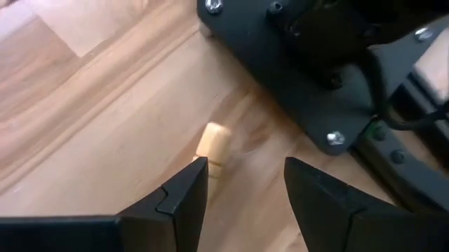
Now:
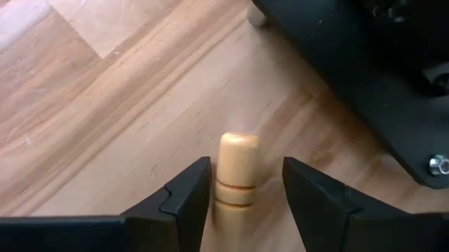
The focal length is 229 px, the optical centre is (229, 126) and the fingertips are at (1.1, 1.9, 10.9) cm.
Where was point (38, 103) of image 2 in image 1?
[23, 92]
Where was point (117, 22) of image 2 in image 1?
[92, 29]
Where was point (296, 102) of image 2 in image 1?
[238, 94]
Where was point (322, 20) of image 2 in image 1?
[250, 32]
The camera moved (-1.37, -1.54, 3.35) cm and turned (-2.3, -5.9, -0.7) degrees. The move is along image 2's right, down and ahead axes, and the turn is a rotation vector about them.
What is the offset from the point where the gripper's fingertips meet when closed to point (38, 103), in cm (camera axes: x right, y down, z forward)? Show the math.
Match in image 1: (23, 92)
Lens distortion: small
Without the rotation = (23, 92) rotated by (2.3, 5.9, 0.7) degrees = (61, 83)
Parallax in x = 61 - 38 = 23 px
Pixels from centre = 61 - 229 = -168 px
Depth = (focal length * move right - pixels from centre * move ahead) / parallax = (229 * (-1.37) - (-168) * 3.35) / 23 = (-313.73 - (-562.8)) / 23 = 249.07 / 23 = 10.8 cm
Right of the camera = (x - centre x) * depth / focal length = (38 - 229) * 10.8 / 229 = -9.0 cm
Down from the camera = (y - centre y) * depth / focal length = (103 - 126) * 10.8 / 229 = -1.1 cm
Offset = (right, down, depth) - fingertips = (-9.0, -1.1, 10.8) - (1.1, 1.9, 10.9) = (-10.1, -3.0, -0.1) cm
Between the fingers? no
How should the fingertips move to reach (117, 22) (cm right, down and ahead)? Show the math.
Match in image 1: (92, 29)
Lens distortion: small
Without the rotation = (92, 29) rotated by (2.3, 5.9, 0.7) degrees = (121, 22)
Parallax in x = 121 - 117 = 4 px, too small to triangulate
Depth by eye ≈ 11.4 cm
Right of the camera ≈ -5.7 cm
Down from the camera ≈ -5.3 cm
Offset = (right, down, depth) - fingertips = (-5.7, -5.3, 11.4) - (1.1, 1.9, 10.9) = (-6.8, -7.2, 0.5) cm
Between the fingers? no
